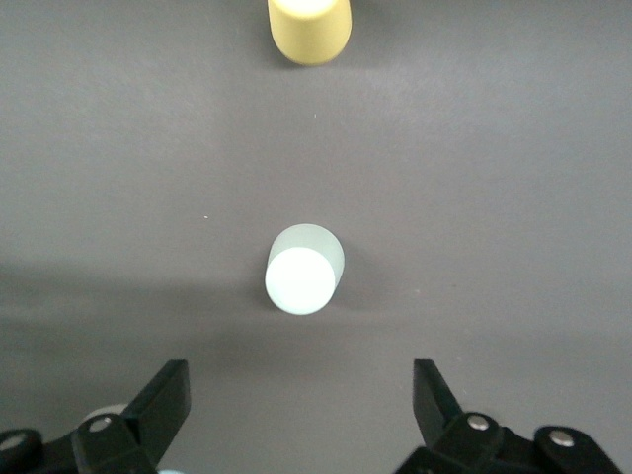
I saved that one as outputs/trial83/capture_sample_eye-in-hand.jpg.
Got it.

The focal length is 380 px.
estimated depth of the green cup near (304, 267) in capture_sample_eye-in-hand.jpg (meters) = 0.297
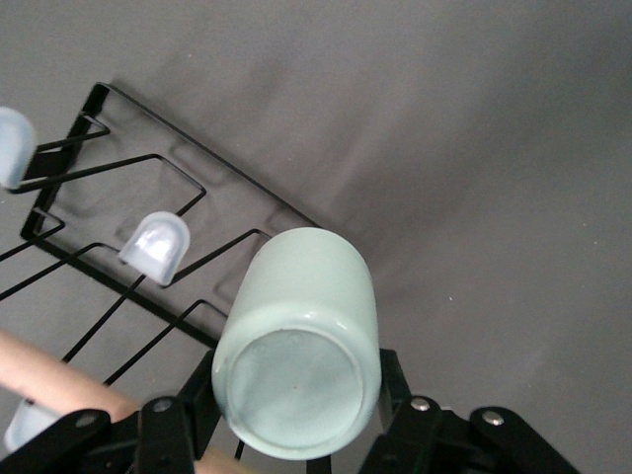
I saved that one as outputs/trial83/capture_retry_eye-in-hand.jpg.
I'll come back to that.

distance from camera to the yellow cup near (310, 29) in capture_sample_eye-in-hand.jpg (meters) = 0.302
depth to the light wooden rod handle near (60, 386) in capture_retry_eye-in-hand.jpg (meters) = 0.125
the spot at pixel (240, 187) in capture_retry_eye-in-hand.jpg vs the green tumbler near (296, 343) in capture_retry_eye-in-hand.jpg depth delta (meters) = 0.167
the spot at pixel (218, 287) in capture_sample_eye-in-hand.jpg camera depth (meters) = 0.399
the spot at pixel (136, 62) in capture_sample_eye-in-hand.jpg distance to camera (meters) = 0.368
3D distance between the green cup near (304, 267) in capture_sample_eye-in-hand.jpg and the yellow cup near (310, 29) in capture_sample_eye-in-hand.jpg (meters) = 0.190
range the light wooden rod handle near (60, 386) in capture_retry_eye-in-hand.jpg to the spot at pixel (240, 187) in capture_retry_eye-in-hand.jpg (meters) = 0.185
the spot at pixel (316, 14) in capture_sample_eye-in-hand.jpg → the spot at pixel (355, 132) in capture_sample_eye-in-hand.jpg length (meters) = 0.114
